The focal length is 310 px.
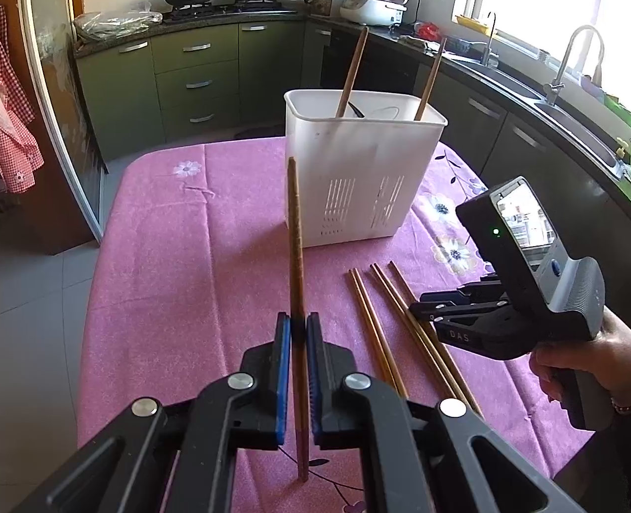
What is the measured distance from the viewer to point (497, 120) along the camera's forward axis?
771 mm

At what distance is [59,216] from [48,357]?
593mm

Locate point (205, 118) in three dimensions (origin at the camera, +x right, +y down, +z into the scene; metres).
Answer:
(-0.645, -0.818, 1.591)

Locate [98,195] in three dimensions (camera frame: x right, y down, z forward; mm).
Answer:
(-1127, -316, 1280)

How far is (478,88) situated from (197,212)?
0.931 meters

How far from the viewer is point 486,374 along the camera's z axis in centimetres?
26.2

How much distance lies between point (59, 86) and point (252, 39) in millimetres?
1039

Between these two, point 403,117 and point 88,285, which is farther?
point 88,285

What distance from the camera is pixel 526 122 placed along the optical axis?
680 mm

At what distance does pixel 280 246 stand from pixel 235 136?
1.688 m

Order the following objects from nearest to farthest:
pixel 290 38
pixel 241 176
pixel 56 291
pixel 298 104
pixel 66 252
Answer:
pixel 298 104 < pixel 241 176 < pixel 56 291 < pixel 66 252 < pixel 290 38

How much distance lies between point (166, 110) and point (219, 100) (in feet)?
1.025

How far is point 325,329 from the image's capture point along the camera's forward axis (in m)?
0.281

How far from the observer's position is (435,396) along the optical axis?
245mm

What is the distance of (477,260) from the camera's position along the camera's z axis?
36.0 centimetres

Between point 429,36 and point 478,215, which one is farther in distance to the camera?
point 429,36

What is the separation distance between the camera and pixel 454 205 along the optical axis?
0.425 m

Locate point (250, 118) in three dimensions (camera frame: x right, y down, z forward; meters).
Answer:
(-0.403, -0.871, 1.755)

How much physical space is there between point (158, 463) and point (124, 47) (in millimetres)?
1682

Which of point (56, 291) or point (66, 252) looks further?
point (66, 252)

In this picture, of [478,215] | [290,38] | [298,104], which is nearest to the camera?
[478,215]

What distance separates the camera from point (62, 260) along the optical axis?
3.519ft

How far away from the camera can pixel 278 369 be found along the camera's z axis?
8.7cm
